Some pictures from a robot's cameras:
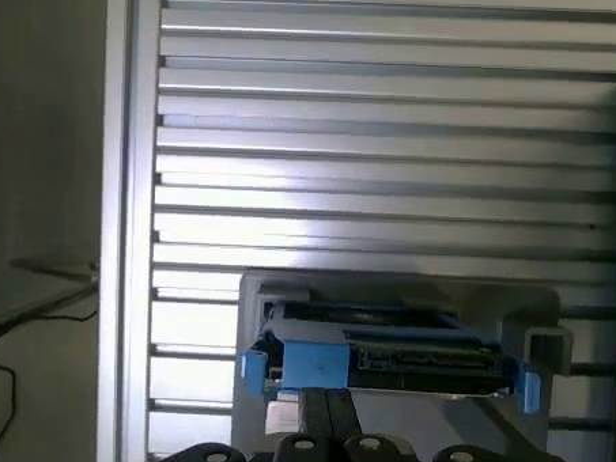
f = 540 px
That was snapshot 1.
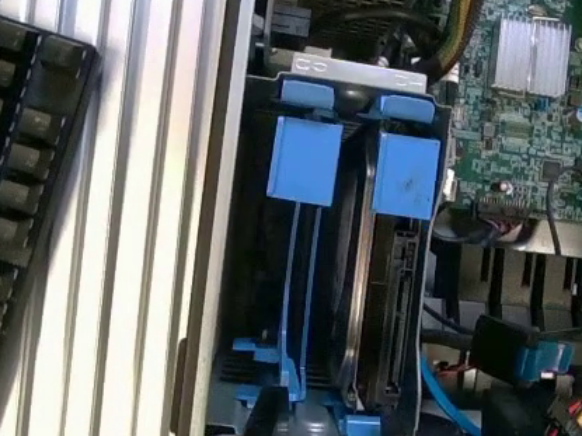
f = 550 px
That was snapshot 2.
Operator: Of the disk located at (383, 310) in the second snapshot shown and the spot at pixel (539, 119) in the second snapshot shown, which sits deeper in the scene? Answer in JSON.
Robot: {"value": "spot at pixel (539, 119) in the second snapshot shown"}
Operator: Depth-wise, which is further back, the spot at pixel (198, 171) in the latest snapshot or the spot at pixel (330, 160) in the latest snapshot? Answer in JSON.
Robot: {"value": "spot at pixel (198, 171) in the latest snapshot"}
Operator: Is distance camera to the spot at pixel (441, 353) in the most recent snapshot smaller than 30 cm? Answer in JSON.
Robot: {"value": true}
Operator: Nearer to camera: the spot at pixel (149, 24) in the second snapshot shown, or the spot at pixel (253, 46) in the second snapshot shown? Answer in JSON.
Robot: {"value": "spot at pixel (253, 46) in the second snapshot shown"}
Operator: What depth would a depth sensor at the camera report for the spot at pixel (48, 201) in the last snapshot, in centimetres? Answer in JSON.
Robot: {"value_cm": 31.4}
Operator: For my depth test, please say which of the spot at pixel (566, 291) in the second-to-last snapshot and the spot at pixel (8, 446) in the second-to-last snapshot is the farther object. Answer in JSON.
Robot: {"value": "spot at pixel (8, 446) in the second-to-last snapshot"}
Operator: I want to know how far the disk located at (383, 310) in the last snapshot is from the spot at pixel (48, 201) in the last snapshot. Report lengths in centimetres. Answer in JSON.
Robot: {"value_cm": 21.2}
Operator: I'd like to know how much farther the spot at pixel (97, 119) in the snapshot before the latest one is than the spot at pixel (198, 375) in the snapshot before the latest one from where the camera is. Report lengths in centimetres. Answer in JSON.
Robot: {"value_cm": 80.7}
